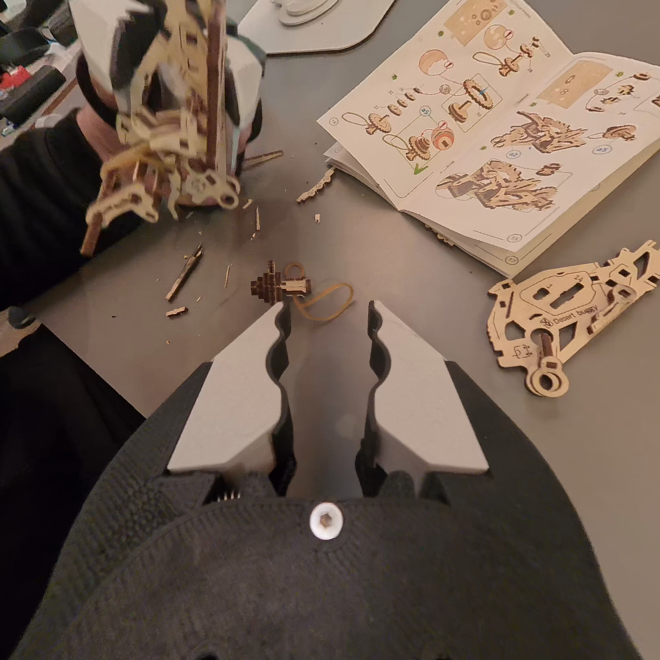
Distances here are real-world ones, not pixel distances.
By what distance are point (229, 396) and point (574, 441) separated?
0.148 meters

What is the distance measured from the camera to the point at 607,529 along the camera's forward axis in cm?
11.1

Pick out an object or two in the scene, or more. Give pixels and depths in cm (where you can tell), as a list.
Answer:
- table (375, 228): 19.8 cm
- instruction booklet (499, 125): 19.0 cm
- rubber band (330, 302)

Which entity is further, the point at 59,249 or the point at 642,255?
the point at 59,249

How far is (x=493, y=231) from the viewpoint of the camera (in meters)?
0.150

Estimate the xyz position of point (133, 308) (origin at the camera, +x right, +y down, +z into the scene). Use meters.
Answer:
(-0.174, -0.019, 0.246)

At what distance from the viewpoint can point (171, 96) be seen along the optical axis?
12.2cm

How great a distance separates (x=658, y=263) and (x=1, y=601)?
410mm

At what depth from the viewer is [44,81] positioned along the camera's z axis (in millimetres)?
507

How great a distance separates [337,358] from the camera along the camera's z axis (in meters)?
0.172

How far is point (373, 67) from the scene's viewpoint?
0.865ft

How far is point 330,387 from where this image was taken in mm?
167

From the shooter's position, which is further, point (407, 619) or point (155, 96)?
point (155, 96)

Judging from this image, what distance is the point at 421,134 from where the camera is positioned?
0.193m

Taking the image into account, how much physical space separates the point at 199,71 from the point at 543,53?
0.779 feet

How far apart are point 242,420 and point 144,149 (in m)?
0.143

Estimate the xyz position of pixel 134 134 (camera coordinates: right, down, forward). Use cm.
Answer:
(-9.3, -9.3, 13.2)

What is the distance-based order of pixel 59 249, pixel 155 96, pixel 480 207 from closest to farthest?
pixel 155 96 → pixel 480 207 → pixel 59 249
